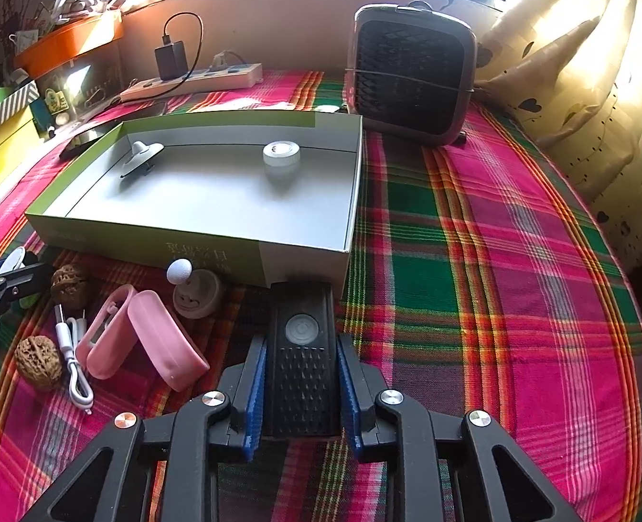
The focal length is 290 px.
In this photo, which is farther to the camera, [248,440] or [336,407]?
[336,407]

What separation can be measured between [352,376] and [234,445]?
4.3 centimetres

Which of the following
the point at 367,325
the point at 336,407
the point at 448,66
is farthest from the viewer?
the point at 448,66

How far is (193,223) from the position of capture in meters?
0.177

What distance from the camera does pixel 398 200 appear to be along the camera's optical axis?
201 millimetres

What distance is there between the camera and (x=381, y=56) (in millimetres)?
209

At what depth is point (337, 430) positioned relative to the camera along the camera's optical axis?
90 mm

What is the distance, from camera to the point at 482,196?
21.4 centimetres

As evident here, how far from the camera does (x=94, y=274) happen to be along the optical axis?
5.84 inches

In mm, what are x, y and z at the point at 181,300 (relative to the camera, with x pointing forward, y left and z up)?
(127, 66, -18)

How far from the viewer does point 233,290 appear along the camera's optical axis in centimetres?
14.7

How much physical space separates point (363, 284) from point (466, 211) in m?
0.109

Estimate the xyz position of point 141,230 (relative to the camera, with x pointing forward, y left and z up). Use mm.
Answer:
(126, 88, 16)

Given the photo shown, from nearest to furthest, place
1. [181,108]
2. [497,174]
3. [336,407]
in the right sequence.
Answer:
[336,407], [497,174], [181,108]

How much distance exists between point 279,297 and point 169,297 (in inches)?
2.64

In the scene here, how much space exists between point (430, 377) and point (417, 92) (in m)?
0.226

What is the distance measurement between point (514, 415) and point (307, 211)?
0.167 m

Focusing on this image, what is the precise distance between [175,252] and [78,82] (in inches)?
23.44

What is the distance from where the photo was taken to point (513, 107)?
0.391m

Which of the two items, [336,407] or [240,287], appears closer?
[336,407]

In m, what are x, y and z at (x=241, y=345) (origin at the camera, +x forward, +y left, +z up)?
(0.128, 0.036, -0.039)

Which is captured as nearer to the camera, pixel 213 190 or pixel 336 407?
pixel 336 407

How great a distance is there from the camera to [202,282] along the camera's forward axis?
0.132 meters
